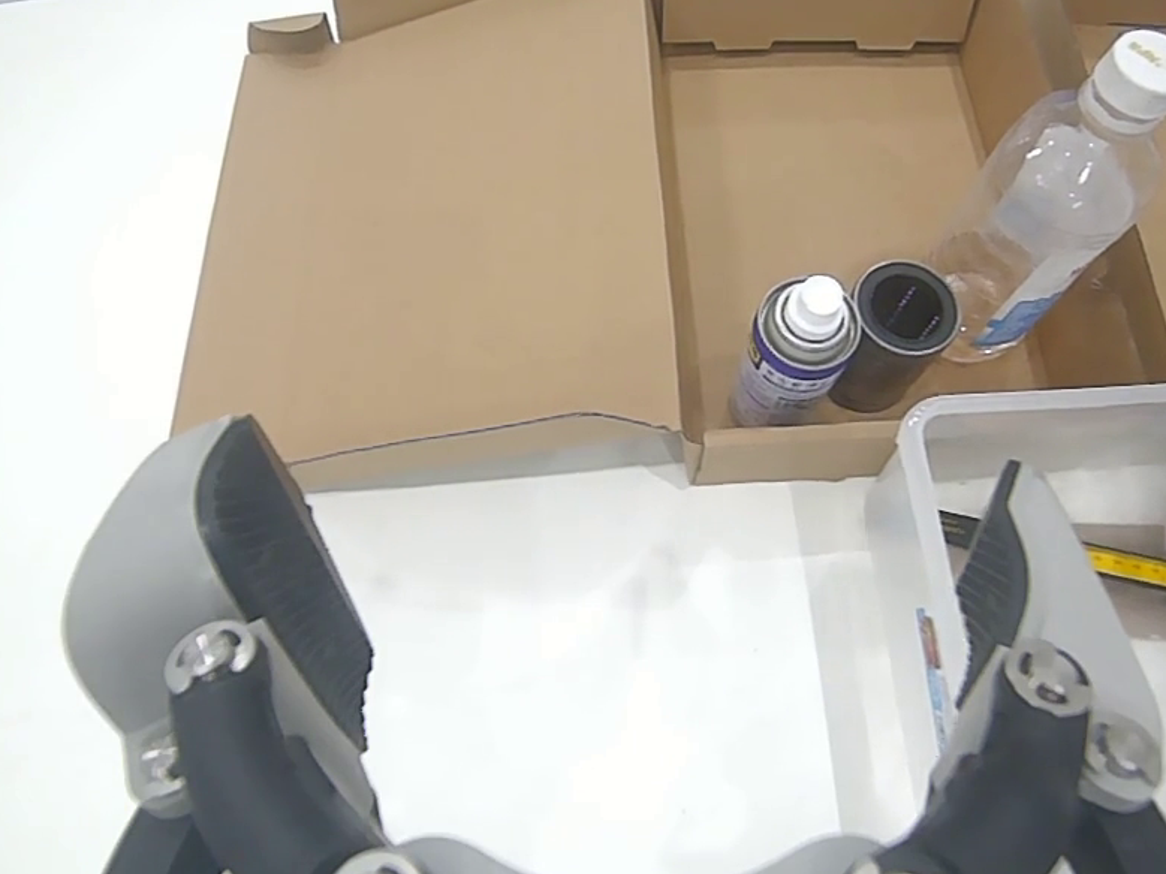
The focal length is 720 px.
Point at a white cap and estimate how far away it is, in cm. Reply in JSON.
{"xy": [1147, 68], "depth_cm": 23.6}
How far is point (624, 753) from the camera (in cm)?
32.9
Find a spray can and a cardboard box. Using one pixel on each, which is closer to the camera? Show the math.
Spray can: at (801, 347), depth ≈ 29.2 cm
Cardboard box: at (508, 222), depth ≈ 37.4 cm
Compare the depths: 29.2 < 37.4
Answer: spray can
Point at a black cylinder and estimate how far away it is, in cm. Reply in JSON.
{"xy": [907, 310], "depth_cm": 33.9}
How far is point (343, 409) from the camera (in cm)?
35.7
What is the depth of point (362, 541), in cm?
36.1
